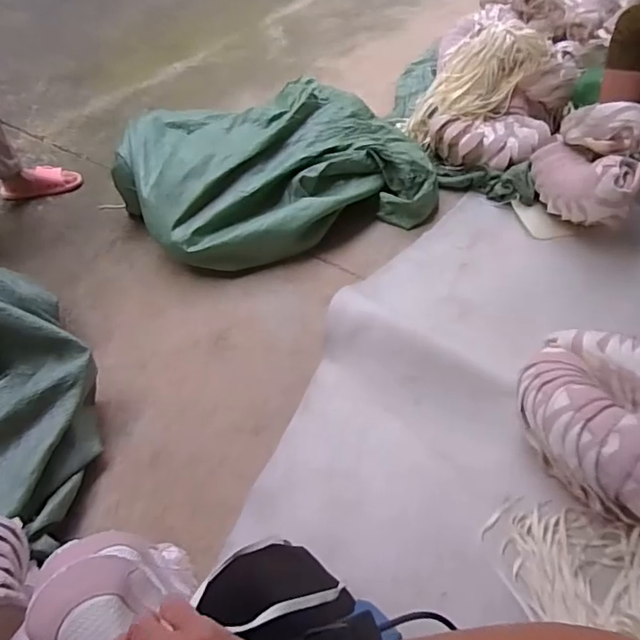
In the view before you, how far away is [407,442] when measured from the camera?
1.025 meters

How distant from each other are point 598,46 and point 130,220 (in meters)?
1.401

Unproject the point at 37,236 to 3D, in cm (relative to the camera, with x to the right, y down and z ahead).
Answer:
(-80.6, -23.9, 145.8)

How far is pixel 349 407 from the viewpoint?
105.0cm

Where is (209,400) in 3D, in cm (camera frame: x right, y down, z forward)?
(-23.4, 17.1, 108.0)

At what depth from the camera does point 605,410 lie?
2.749 feet

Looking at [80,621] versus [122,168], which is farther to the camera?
[122,168]

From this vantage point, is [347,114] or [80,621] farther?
[347,114]

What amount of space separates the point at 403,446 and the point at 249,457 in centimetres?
30.6

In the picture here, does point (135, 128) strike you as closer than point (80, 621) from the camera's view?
No

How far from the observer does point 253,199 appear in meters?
1.311

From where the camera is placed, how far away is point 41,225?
1481 mm

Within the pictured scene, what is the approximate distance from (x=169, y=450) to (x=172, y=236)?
0.515 metres

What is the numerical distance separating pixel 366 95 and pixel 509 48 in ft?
2.046

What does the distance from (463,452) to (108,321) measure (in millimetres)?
870

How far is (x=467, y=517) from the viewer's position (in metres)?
0.922

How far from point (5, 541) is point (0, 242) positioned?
1.015 meters

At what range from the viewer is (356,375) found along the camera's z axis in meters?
1.086

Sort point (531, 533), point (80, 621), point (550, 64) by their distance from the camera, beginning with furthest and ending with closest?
1. point (550, 64)
2. point (531, 533)
3. point (80, 621)

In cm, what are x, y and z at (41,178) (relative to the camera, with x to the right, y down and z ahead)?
(-86.5, -44.0, 158.4)

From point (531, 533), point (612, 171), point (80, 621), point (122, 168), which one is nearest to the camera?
point (80, 621)

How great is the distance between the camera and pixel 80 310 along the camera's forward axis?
1.267m

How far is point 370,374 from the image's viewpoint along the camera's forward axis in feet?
3.584
